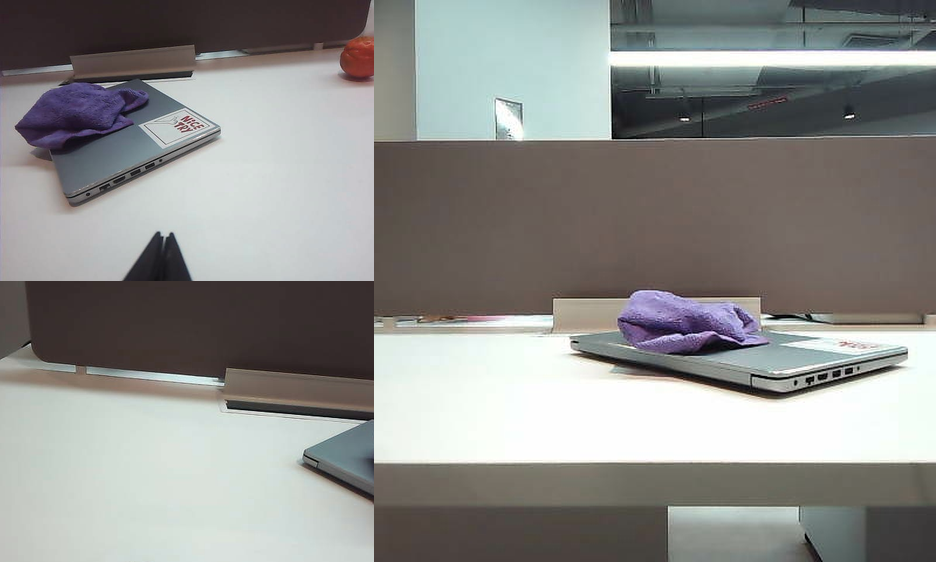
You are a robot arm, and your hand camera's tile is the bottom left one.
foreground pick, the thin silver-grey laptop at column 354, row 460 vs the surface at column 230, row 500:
The surface at column 230, row 500
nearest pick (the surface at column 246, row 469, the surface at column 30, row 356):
The surface at column 246, row 469
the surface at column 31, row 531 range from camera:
33.7 centimeters
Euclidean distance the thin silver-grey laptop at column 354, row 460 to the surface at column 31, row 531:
42.0 centimeters
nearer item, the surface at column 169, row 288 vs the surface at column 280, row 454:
The surface at column 280, row 454
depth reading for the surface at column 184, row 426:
60.8 centimeters
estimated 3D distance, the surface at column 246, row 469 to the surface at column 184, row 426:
15.7 centimeters
